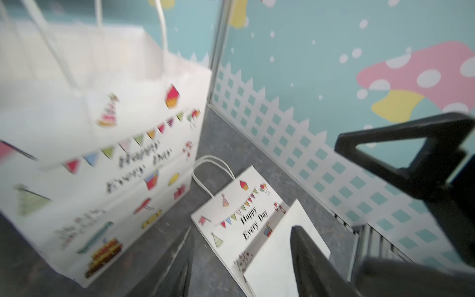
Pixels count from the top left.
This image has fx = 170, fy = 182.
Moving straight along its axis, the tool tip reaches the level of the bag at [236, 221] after 19.5 cm.
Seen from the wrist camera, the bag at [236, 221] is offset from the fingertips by 0.7 cm to the left.
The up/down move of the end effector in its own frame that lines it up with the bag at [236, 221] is 22.1 cm down.
